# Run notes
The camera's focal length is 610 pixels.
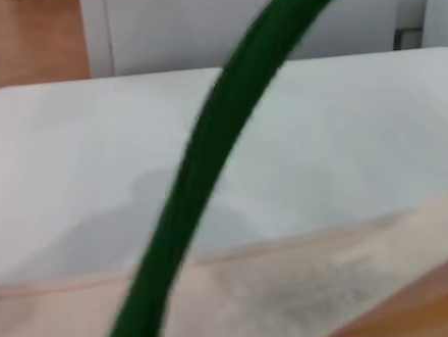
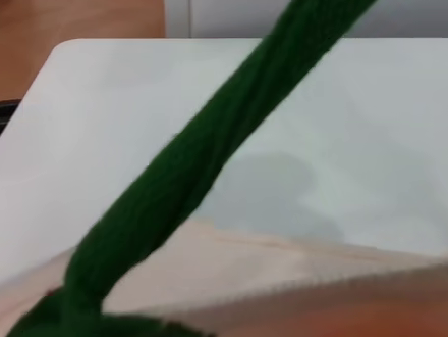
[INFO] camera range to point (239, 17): 715 mm
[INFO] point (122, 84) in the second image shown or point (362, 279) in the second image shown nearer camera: point (362, 279) in the second image shown
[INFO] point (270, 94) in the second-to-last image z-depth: 672 mm
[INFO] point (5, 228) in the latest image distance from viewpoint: 434 mm
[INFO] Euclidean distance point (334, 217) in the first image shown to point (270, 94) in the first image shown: 231 mm
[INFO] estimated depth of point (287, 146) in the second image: 510 mm
